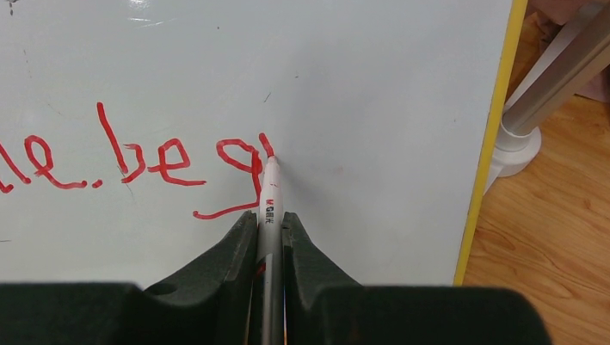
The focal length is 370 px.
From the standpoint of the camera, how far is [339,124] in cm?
17.9

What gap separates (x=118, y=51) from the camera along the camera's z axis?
15.5cm

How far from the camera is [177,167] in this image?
0.19 metres

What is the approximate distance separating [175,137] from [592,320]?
33.3cm

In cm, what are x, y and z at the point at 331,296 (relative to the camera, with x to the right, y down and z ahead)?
(0.2, 1.1, 3.4)

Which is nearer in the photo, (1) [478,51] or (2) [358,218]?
(1) [478,51]

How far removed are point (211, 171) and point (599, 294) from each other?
0.32m

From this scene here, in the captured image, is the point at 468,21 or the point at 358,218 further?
the point at 358,218

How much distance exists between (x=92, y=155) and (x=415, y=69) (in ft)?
0.53

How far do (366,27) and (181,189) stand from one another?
0.398 feet

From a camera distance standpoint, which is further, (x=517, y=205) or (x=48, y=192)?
(x=517, y=205)

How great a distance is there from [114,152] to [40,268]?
10.5 cm

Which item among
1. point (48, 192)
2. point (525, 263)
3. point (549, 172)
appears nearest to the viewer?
point (48, 192)

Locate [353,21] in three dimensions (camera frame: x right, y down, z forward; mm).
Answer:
(20, -63, 155)

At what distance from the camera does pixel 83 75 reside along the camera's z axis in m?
0.16

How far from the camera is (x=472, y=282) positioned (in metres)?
0.30

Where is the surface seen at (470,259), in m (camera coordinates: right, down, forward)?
(0.135, 0.072, 0.310)

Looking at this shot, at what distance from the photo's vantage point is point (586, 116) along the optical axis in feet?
1.17

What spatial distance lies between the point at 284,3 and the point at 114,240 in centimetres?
16.1

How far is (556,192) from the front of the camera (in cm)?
33.1

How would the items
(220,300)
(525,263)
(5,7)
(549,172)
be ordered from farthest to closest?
(549,172) → (525,263) → (5,7) → (220,300)

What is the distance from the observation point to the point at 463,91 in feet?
0.57

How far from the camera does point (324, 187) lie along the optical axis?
0.20 m
